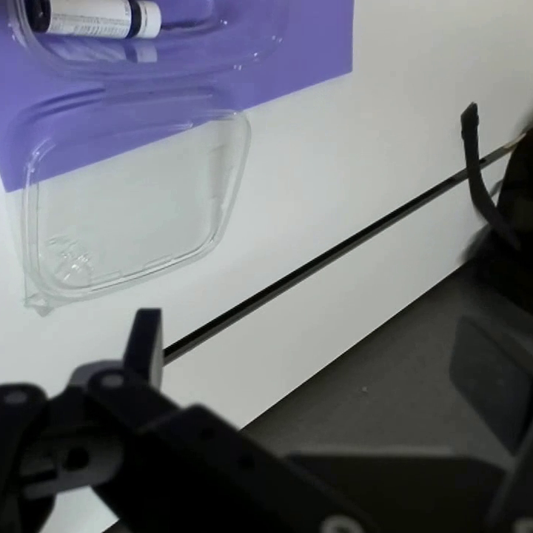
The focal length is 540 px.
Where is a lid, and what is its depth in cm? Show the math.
Position in the image: (126, 217)
Opposite edges: (124, 92), (145, 279)
Apparent size = √((145 − 124)² + (279 − 92)²) = 188 px
Physical size ≈ 14.6 cm
Distance = focal length × physical size / apparent size = 540 × 14.6 / 188 = 41.9 cm
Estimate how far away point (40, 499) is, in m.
0.111
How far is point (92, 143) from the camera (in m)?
0.364
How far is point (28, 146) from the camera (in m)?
0.339
